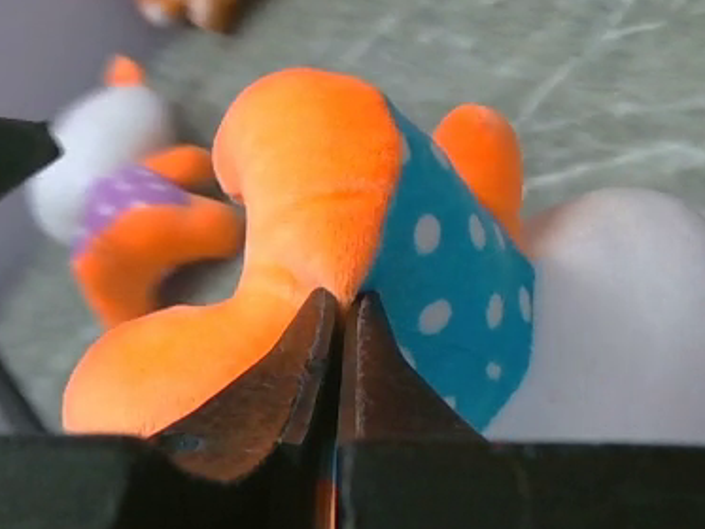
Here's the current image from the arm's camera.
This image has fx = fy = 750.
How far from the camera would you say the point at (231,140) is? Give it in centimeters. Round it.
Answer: Close to 17 cm.
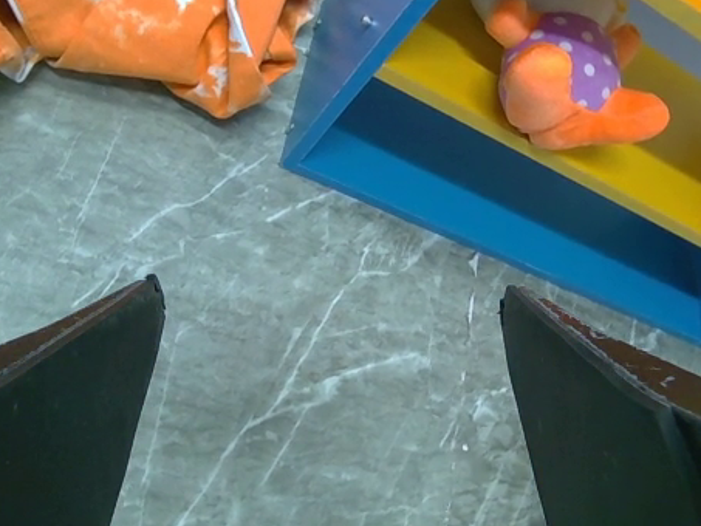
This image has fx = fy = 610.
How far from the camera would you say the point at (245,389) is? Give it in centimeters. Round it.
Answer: Close to 41 cm.
